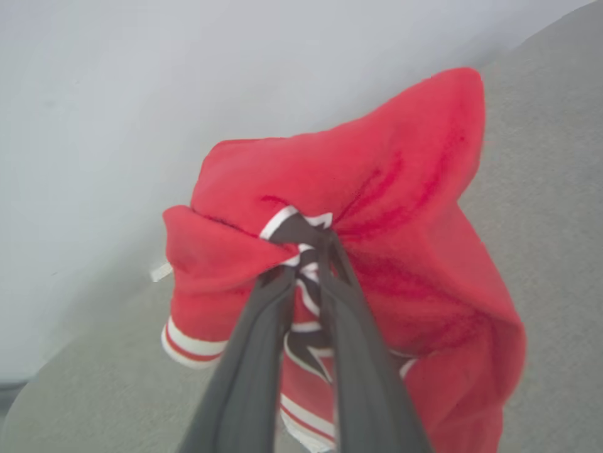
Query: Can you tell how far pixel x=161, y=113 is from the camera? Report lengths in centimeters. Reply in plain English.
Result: Relative to the camera, pixel x=161, y=113 sits at a depth of 38 cm.
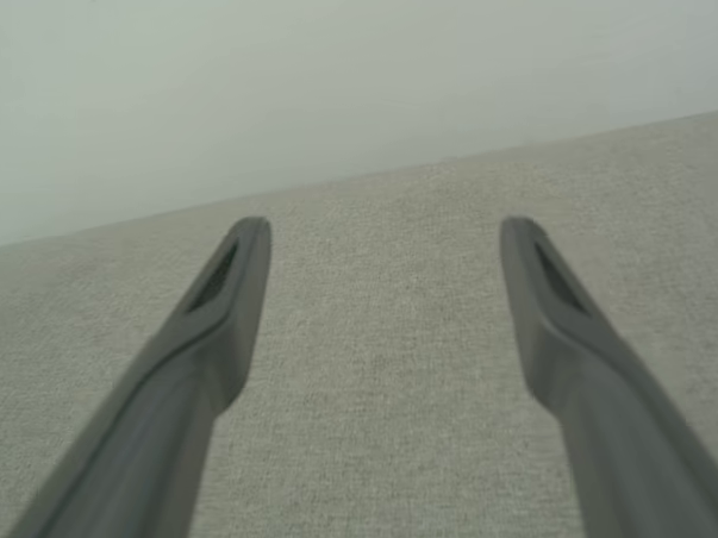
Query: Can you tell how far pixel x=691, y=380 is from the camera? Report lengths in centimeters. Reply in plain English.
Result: Relative to the camera, pixel x=691, y=380 sits at a depth of 23 cm.
